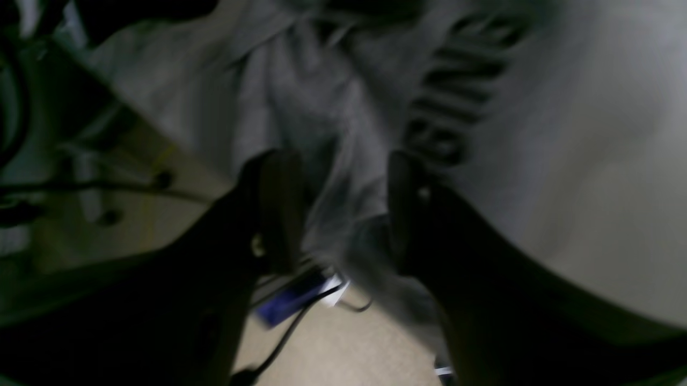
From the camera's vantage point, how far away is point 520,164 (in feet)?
0.496

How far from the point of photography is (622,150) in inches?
6.30

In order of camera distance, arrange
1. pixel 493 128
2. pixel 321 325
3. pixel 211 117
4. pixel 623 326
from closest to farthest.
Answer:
pixel 623 326
pixel 493 128
pixel 211 117
pixel 321 325

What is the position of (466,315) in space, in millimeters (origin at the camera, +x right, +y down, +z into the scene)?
(28, 28, 67)

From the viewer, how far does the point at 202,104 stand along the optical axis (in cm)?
24.5

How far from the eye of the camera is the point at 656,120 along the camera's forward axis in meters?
0.155

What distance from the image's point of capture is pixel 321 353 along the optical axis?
104.9 centimetres

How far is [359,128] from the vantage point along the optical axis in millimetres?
173

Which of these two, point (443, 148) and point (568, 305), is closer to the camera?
point (568, 305)

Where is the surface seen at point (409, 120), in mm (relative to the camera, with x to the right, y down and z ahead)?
(35, -39, 159)

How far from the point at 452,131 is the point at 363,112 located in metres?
0.051

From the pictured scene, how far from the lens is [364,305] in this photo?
3.247 feet

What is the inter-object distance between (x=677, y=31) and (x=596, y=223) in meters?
0.110

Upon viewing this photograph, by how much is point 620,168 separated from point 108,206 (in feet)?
6.142

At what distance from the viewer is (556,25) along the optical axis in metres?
0.139

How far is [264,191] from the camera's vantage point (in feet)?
0.283

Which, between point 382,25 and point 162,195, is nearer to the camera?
point 382,25

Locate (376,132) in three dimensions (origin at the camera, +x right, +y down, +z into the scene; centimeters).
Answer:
(1.8, -3.5, 16.9)

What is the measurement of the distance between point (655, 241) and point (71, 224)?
2.143 meters

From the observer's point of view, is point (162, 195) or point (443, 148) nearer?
point (443, 148)

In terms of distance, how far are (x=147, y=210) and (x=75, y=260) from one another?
61.3 centimetres

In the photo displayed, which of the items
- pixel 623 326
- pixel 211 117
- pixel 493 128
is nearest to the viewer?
pixel 623 326

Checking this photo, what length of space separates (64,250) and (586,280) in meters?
2.209
